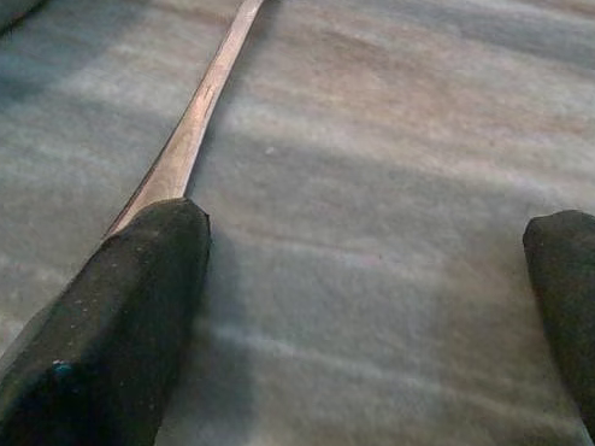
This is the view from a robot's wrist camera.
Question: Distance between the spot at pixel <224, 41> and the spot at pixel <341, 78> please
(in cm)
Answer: approx. 3.4 cm

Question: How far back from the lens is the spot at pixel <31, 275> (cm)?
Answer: approx. 9.4 cm

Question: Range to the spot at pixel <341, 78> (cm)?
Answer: approx. 12.2 cm

